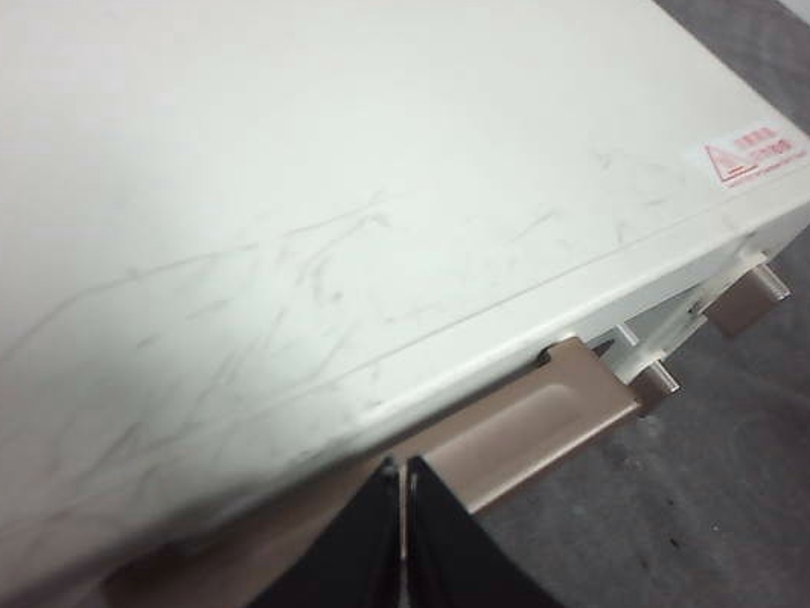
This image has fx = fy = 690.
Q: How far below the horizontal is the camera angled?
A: 51 deg
